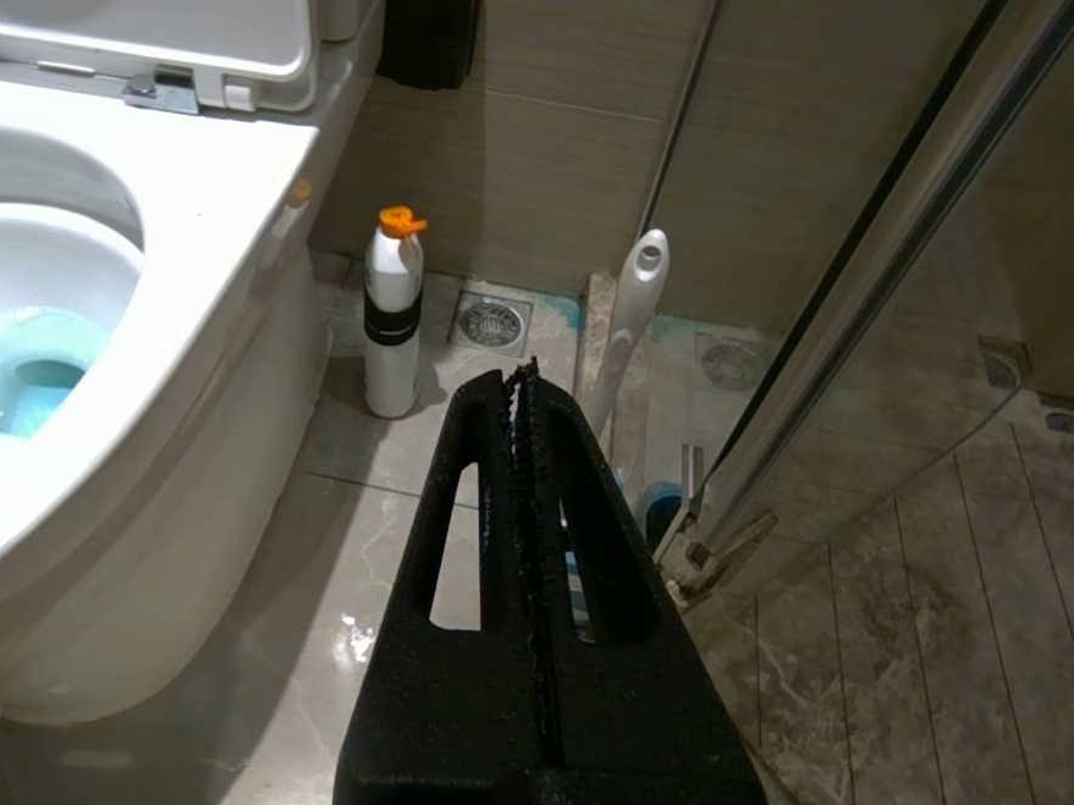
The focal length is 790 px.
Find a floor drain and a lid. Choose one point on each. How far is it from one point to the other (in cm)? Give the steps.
Floor drain: at (491, 318), depth ~ 105.4 cm
Lid: at (209, 37), depth ~ 54.0 cm
Offset in the image plane ~ 26.1 cm
Depth offset = 105.4 - 54.0 = 51.4 cm
Total distance = sqrt(offset in the image plane**2 + depth offset**2) = sqrt(26.1**2 + 51.4**2) = 57.6 cm
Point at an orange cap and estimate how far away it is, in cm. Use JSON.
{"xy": [398, 226], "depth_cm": 73.6}
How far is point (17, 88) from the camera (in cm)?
58.5
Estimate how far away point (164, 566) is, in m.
0.661
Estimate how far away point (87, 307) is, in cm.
64.0
